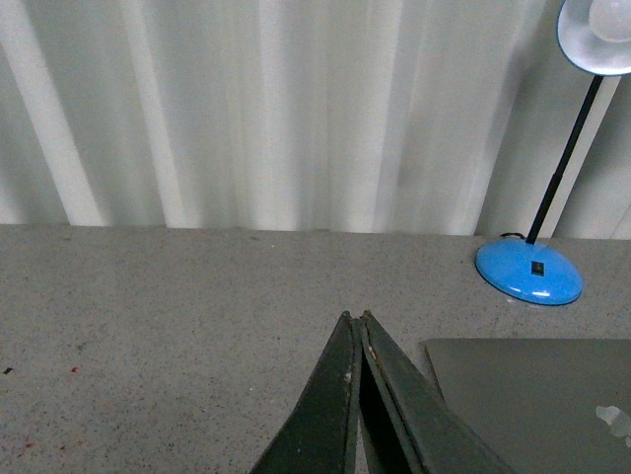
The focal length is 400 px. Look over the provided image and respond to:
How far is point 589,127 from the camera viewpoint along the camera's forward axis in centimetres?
50.7

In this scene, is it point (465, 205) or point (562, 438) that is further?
point (465, 205)

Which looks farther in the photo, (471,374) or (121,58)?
(121,58)

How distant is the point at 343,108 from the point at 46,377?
450 mm

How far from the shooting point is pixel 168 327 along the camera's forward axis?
42.9 centimetres

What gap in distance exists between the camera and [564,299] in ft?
1.592

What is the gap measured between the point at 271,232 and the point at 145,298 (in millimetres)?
214

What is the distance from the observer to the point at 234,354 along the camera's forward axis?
0.401m

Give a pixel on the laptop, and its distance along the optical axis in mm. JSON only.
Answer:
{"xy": [538, 395], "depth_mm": 368}

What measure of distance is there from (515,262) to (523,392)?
0.212 metres

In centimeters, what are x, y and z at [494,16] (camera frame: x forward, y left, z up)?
(46.3, -21.3, 26.9)

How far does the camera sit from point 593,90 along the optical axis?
1.416 ft

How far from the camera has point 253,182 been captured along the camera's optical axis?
0.578 metres

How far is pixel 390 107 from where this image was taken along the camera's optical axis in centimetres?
51.6

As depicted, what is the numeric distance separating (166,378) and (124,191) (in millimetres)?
342

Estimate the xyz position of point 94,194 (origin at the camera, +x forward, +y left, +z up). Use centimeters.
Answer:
(57.8, 32.7, 7.3)

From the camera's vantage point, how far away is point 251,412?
1.136 ft

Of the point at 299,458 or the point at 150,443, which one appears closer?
the point at 299,458
